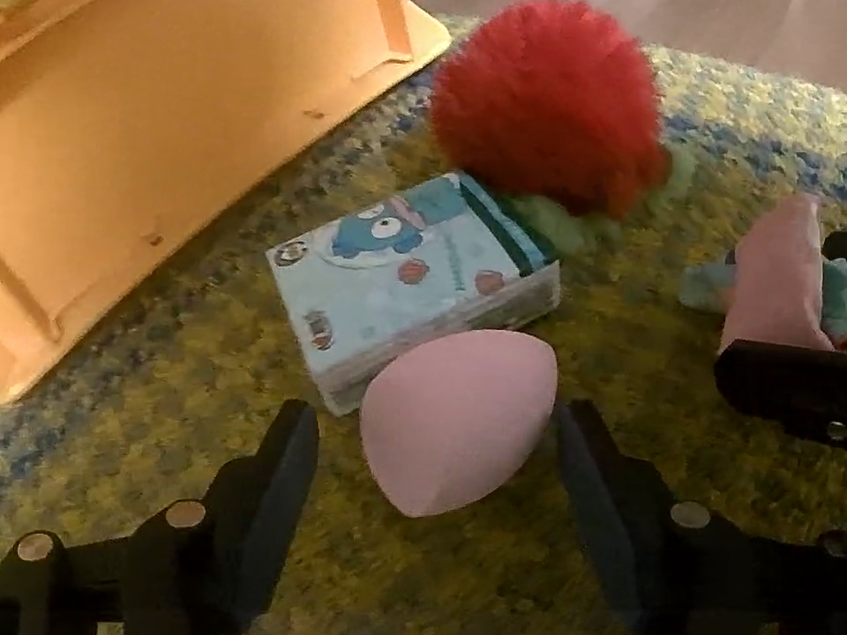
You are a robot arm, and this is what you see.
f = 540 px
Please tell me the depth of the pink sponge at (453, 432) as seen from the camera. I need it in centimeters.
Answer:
Maybe 10.6cm.
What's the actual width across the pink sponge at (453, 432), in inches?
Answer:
About 1.8in, judging by the image.
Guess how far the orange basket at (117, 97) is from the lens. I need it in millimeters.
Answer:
Depth: 163mm.
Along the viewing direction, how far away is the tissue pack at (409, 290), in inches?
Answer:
Somewhere near 5.4in.
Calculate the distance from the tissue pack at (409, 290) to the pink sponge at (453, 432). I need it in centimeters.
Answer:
Roughly 4.2cm in a straight line.
